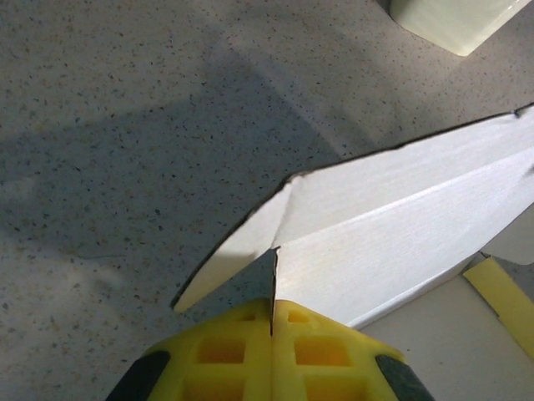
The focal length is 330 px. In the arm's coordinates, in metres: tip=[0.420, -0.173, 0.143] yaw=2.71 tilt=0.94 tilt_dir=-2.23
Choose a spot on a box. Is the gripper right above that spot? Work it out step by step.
Box: at (400, 216)
Going straight down, the gripper lands at: (213, 334)
Gap right in the picture ≈ 0.041 m
Gap up in the picture ≈ 0.032 m
Picture right, in the arm's axes = (cos(yaw), sin(yaw)) = (cos(2.71), sin(2.71)) = (-0.908, 0.418)
Picture up, in the arm's axes = (-sin(yaw), cos(yaw)) = (-0.418, -0.908)
Move = gap right × picture right + gap up × picture up = 0.041 × (-0.908, 0.418) + 0.032 × (-0.418, -0.908) = (-0.051, -0.012) m
Target = tip + move = (0.420, -0.173) + (-0.051, -0.012) = (0.369, -0.185) m
Distance to move = √((-0.051)² + (-0.012)²) = 0.052 m
Lined up (within 0.02 m)? 0.052 ≥ 0.02, so no
